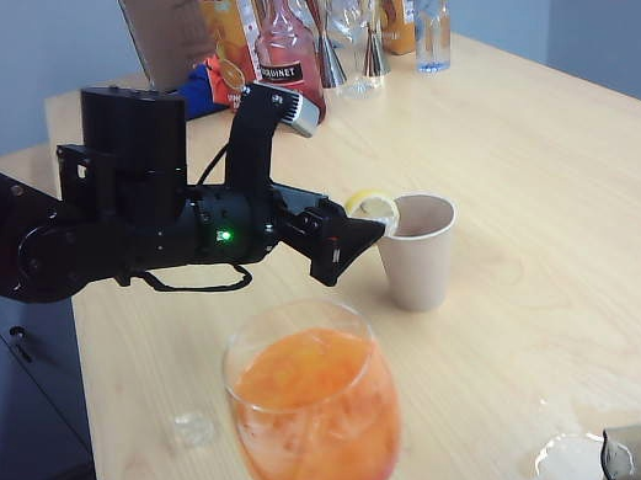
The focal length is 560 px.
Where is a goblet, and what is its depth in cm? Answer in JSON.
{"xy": [314, 419], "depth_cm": 22.0}
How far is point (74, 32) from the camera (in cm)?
141.3
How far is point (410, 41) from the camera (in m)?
1.07
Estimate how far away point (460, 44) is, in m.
1.09
